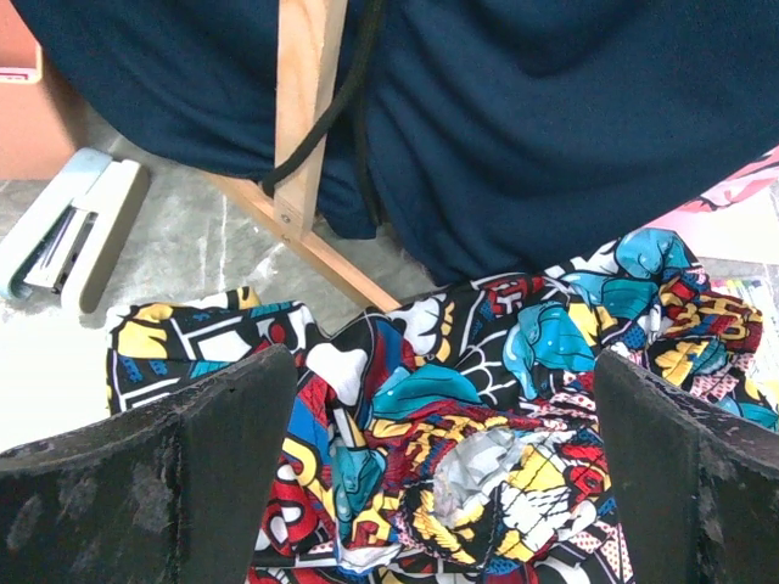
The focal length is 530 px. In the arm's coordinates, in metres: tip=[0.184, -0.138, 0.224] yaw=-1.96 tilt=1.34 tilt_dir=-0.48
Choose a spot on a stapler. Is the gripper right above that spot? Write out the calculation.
Stapler: at (55, 254)
Going straight down, the gripper lands at: (347, 444)
Offset right in the image ≈ -0.174 m
Offset up in the image ≈ 0.100 m
Image right, in the arm's axes = (cos(yaw), sin(yaw)) = (cos(-1.96), sin(-1.96)) = (-0.379, -0.925)
Image up, in the arm's axes = (-sin(yaw), cos(yaw)) = (0.925, -0.379)
Move = offset right × image right + offset up × image up = -0.174 × (-0.379, -0.925) + 0.100 × (0.925, -0.379) = (0.158, 0.123) m
Goal = tip + move = (0.184, -0.138) + (0.158, 0.123) = (0.342, -0.015) m
Length of the move = √(0.158² + 0.123²) = 0.200 m
Lined up (within 0.02 m)? 0.200 ≥ 0.02, so no
